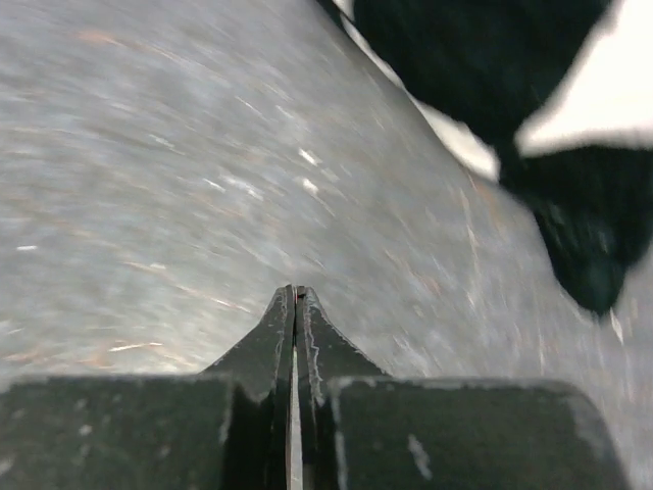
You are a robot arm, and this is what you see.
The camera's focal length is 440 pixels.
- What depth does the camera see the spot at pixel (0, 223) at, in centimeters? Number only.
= 32.6
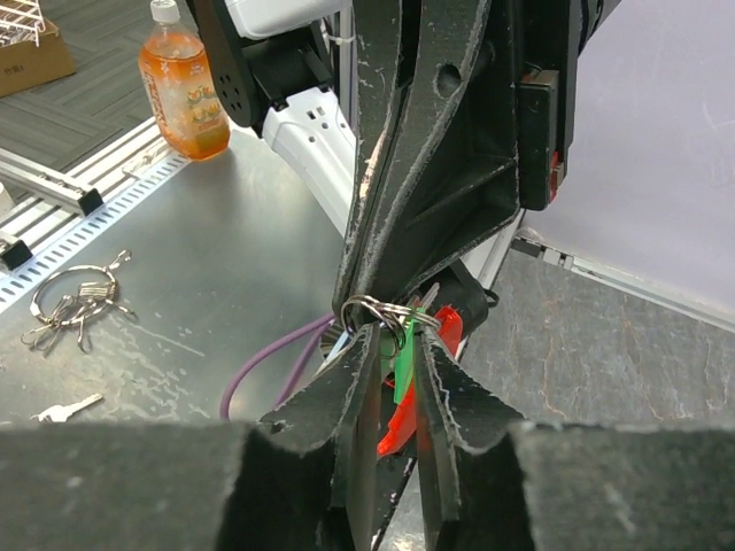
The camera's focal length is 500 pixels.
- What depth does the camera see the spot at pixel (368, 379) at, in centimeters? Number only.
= 10.3
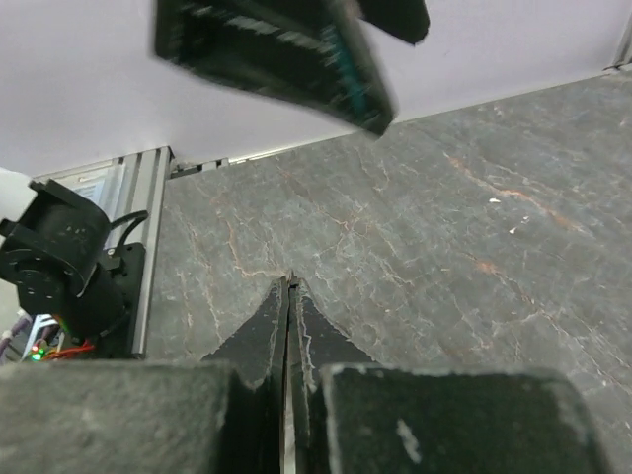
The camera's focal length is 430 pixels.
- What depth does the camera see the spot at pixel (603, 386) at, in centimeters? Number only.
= 32.1
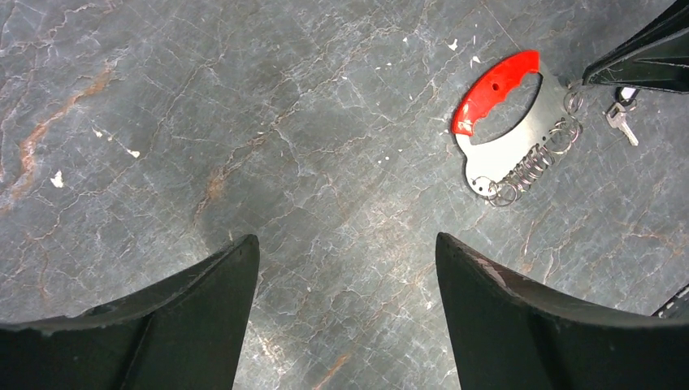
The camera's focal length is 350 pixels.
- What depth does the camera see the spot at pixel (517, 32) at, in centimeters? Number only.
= 32.4
